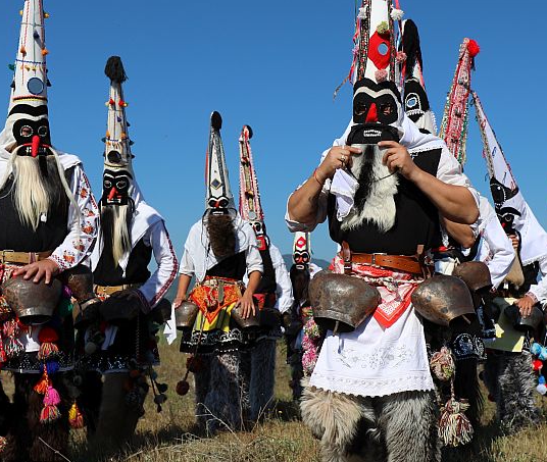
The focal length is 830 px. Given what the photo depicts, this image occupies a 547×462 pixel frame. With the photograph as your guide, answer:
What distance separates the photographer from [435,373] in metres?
4.38

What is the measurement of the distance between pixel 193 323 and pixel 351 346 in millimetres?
3435

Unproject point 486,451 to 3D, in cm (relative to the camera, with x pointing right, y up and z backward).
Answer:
(153, -159, -614)

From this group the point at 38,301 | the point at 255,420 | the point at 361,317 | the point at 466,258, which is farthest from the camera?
the point at 255,420

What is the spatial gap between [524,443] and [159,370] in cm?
993

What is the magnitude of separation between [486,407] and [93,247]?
5.45 metres

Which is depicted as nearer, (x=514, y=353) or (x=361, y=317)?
(x=361, y=317)

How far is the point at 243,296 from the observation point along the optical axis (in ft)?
24.2

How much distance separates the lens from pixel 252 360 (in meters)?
7.72

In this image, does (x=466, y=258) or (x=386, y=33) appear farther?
(x=466, y=258)

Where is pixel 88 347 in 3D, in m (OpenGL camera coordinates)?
(-1.41, -0.89, -6.28)

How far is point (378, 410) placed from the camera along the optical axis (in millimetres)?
4235

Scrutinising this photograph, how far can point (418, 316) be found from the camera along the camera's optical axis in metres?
4.30

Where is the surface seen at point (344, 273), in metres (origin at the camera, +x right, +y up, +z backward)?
(0.37, -0.23, -4.44)

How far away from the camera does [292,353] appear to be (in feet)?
31.9

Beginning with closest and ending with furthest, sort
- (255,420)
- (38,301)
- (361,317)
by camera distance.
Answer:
(361,317) < (38,301) < (255,420)

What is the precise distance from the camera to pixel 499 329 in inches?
286

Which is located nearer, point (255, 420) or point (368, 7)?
point (368, 7)

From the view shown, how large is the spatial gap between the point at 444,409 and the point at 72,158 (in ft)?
9.53

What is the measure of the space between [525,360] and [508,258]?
213 centimetres

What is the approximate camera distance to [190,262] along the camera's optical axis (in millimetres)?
7608

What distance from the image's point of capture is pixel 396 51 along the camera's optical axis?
4.62 metres

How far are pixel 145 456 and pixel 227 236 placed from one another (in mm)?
2282
